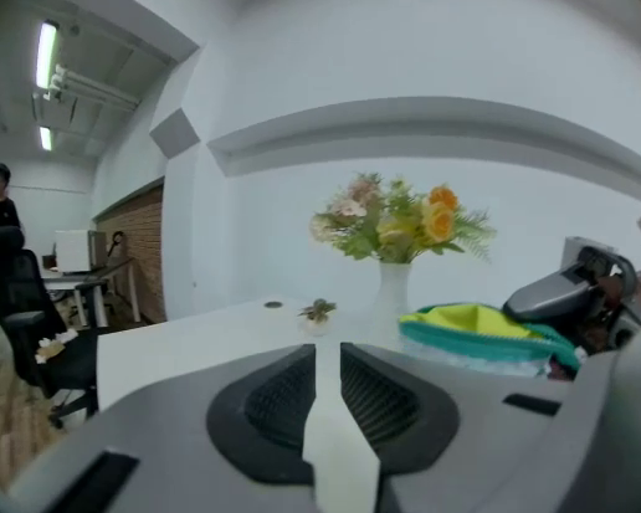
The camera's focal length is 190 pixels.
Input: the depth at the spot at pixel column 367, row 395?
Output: About 7.7 cm.
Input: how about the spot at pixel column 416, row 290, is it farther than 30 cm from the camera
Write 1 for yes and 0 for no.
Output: 1
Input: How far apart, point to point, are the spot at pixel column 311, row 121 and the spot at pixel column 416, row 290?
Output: About 75.8 cm.
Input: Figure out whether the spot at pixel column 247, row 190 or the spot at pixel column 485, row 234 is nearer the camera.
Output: The spot at pixel column 485, row 234.
